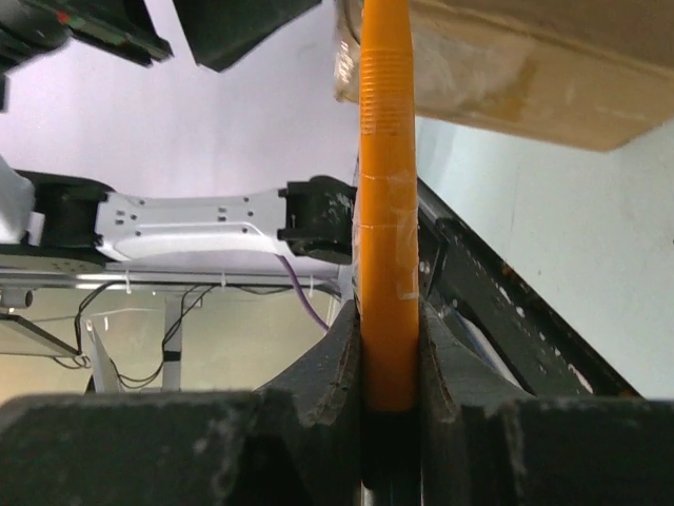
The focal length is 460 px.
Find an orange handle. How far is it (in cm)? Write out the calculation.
Pixel: (389, 200)
Opposite edges: (359, 206), (417, 205)
Size in pixels = sqrt((417 - 359)^2 + (206 - 205)^2) = 58 px
Actual size ≈ 1.3 cm
Distance = focal length * actual size / size in pixels = 460 * 1.3 / 58 = 10.3 cm
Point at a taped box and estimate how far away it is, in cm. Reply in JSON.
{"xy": [569, 73], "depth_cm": 18.2}
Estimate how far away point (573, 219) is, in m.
0.301
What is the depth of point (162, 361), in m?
0.828
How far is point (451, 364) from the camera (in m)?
0.090
